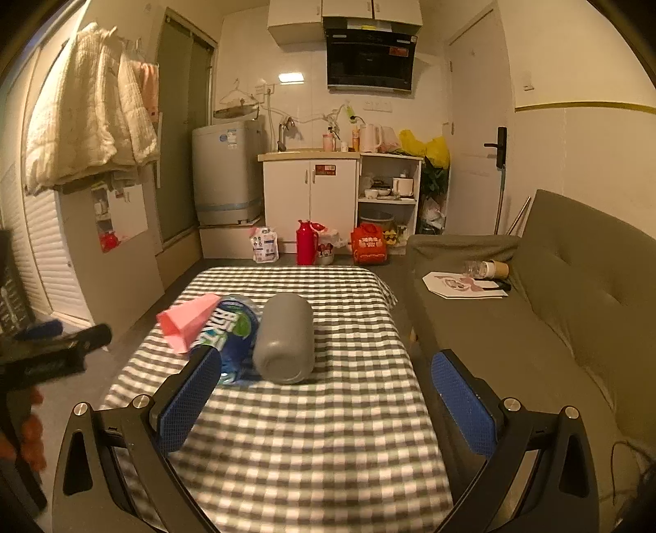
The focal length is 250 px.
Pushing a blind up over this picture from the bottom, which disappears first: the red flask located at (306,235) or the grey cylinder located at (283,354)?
the grey cylinder
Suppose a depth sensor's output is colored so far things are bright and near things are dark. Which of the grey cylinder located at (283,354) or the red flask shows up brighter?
the red flask
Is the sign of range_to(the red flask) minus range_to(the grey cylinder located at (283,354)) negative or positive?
positive
